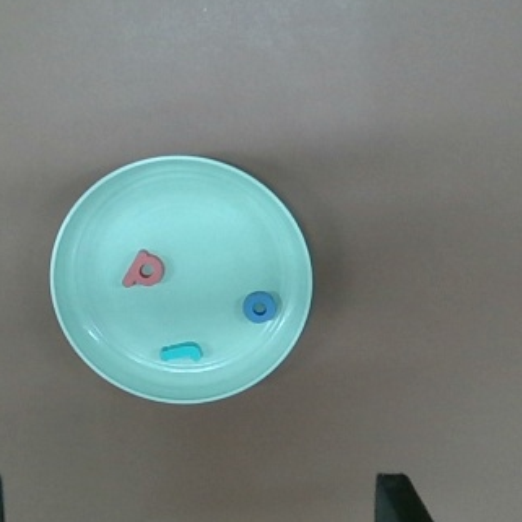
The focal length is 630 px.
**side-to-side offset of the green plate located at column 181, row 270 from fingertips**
About 3.0 cm left, I think.

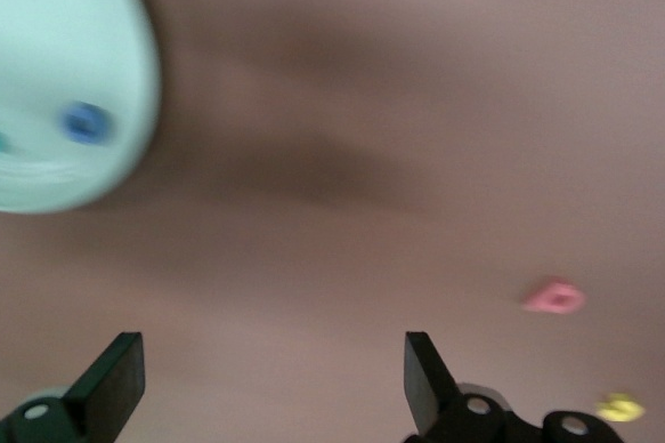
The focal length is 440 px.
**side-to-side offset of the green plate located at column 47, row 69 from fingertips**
About 13.9 cm left, I think.

